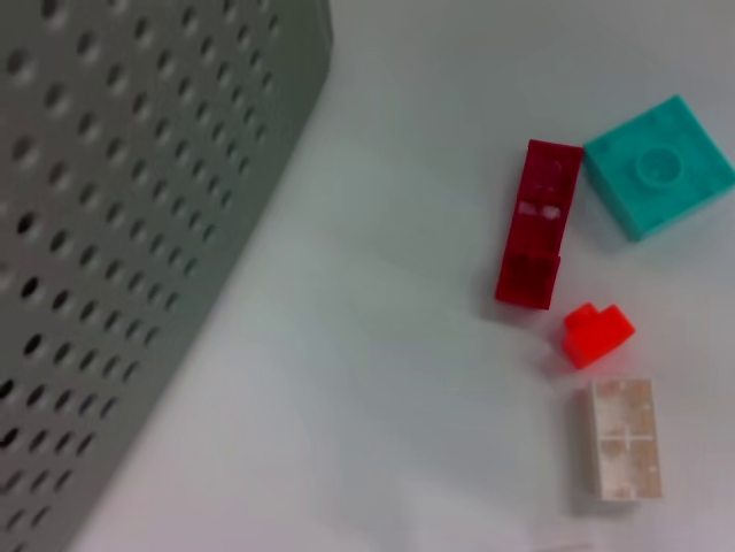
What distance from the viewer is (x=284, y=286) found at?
0.722ft

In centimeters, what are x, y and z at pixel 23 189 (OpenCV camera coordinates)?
(-5.6, -1.5, 11.8)

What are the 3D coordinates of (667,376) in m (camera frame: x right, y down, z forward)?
(0.087, 0.027, 0.199)

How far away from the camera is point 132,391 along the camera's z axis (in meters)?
0.184

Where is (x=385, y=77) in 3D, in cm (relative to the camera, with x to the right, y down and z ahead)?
(0.8, -6.7, 23.3)

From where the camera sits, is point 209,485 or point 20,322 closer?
point 20,322

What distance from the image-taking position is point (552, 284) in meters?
0.199

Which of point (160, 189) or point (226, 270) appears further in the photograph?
point (226, 270)

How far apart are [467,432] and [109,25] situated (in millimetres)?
141

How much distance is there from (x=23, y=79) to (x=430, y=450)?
143 mm

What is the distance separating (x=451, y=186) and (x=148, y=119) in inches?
4.20

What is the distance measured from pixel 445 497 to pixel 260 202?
100mm

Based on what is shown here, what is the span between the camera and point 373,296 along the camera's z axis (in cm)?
21.6

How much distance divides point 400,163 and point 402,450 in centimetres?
8.9

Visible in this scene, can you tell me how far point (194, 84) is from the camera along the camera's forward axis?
0.499 ft

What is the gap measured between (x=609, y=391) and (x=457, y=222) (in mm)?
67

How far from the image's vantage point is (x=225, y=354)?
21.7 cm

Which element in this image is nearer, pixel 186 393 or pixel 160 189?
pixel 160 189

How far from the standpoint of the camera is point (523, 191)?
0.208m

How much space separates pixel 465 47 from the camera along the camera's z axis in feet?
0.759

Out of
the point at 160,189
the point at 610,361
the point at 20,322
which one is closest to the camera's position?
the point at 20,322

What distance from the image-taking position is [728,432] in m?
0.194

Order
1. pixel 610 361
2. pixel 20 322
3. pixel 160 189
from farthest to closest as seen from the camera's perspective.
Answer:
pixel 610 361 → pixel 160 189 → pixel 20 322
